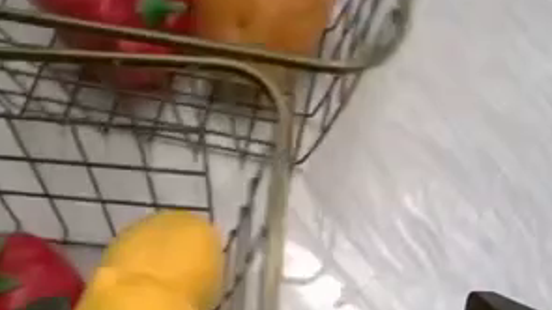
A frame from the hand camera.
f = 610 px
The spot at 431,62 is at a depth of 35 centimetres.
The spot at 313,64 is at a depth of 21 centimetres.
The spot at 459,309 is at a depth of 29 centimetres.
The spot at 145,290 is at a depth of 20 centimetres.
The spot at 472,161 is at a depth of 33 centimetres.
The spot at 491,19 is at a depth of 37 centimetres.
